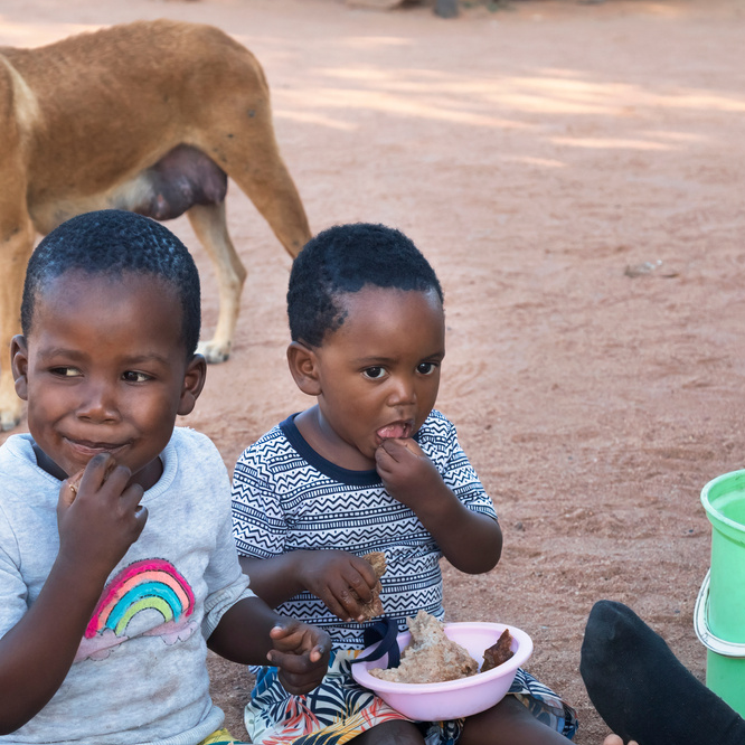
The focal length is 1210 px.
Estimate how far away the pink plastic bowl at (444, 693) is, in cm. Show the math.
Endpoints: (385, 701), (531, 639)
Physical size ≈ 31.3 cm
Apparent size = √((531 − 385)² + (701 − 639)²) = 159 px
Distance = focal length × physical size / apparent size = 1210 × 31.3 / 159 = 238.2 cm
